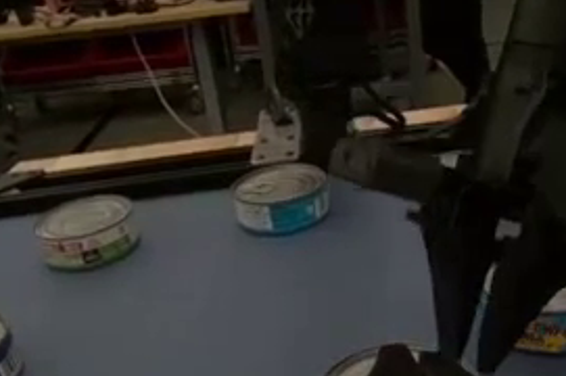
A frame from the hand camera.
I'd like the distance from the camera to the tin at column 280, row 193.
23.3 inches
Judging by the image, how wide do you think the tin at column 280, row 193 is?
3.1 inches
